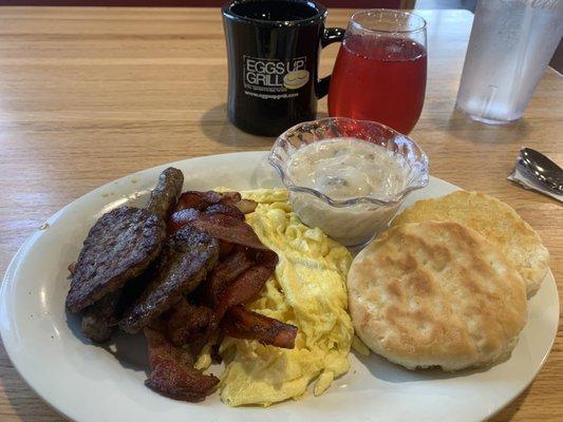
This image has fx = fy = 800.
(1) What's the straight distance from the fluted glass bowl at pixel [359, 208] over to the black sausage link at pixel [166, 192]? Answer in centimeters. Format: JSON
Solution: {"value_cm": 12.4}
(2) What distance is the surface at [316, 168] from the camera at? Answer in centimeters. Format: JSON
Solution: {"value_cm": 53.8}
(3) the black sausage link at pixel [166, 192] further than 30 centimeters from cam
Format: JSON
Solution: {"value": true}
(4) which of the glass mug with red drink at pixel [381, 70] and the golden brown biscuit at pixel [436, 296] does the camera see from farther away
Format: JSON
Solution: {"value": "glass mug with red drink"}
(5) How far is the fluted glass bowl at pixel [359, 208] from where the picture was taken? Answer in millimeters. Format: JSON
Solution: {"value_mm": 500}
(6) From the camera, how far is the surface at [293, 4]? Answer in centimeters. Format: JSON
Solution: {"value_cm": 61.6}
